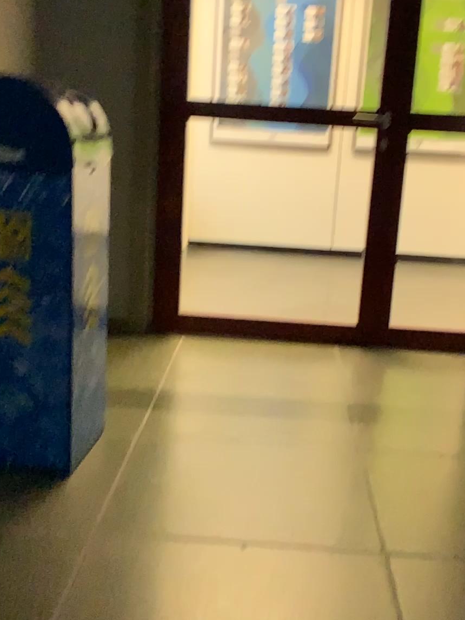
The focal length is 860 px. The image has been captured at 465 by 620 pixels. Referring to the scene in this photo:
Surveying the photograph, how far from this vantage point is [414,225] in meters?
4.83

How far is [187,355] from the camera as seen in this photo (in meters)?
3.84

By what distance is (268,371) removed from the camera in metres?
3.67

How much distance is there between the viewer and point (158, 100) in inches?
153

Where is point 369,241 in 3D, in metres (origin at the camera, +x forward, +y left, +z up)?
(4.02, -0.65, 0.32)

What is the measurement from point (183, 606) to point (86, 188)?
1.19 m

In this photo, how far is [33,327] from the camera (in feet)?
7.80

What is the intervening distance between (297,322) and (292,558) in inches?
85.8

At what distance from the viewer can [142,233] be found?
409 centimetres

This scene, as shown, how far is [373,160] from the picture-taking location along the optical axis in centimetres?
395

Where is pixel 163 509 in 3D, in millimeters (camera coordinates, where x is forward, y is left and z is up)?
(2336, 188, -541)

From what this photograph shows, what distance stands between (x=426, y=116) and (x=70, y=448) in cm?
235

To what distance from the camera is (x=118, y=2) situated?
380cm

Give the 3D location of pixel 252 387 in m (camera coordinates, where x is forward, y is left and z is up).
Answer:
(3.44, -0.08, -0.31)

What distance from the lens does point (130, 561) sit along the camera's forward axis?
204 cm
